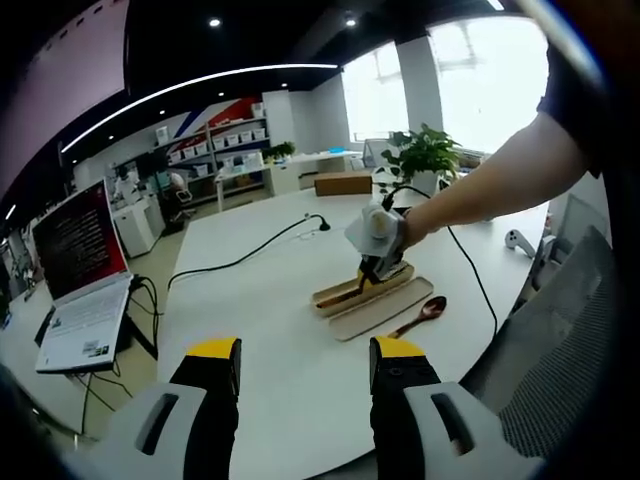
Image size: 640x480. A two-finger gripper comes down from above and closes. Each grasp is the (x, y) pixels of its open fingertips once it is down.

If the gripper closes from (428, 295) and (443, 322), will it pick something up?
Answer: Yes

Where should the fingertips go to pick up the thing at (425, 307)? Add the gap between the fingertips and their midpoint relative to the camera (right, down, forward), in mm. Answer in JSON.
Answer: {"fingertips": [[427, 298], [439, 320]], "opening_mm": 62, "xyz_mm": [232, 128, 344]}

